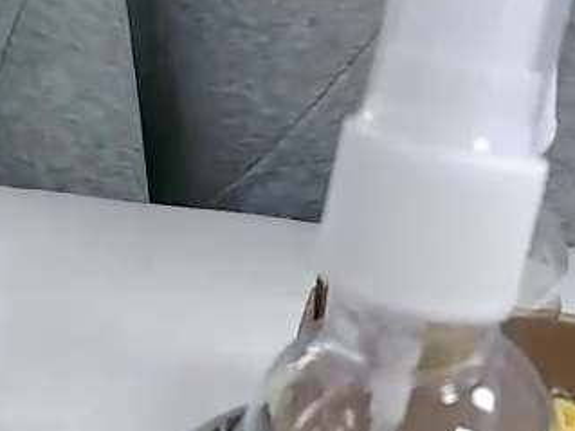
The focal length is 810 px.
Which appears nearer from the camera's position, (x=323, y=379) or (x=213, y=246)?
(x=323, y=379)

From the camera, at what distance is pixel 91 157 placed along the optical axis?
304 millimetres

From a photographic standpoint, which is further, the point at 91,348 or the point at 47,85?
the point at 47,85

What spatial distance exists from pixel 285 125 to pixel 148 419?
12.5cm

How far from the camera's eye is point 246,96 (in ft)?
0.98

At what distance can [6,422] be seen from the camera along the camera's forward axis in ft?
0.71

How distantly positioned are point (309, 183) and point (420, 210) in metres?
0.22

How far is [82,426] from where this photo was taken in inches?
8.50

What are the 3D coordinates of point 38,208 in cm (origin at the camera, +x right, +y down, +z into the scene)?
(-8.9, -0.2, 30.4)

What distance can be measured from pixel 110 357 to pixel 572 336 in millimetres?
131

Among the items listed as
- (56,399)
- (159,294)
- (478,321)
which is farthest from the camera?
(159,294)

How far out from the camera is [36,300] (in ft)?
0.85

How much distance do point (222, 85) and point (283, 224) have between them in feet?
0.18

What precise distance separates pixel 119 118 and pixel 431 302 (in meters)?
0.22

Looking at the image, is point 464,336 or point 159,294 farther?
point 159,294

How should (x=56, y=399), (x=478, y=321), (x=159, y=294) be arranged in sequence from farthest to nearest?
(x=159, y=294)
(x=56, y=399)
(x=478, y=321)

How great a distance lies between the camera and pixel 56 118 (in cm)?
29.6

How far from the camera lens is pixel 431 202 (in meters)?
0.09

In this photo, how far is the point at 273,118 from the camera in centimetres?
30.0

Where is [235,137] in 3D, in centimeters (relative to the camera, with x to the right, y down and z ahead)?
(-1.9, -2.9, 30.9)

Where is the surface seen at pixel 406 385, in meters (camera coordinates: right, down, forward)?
(0.014, 0.021, 0.097)

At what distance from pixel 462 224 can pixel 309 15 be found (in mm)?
197

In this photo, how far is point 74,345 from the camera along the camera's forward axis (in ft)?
0.80
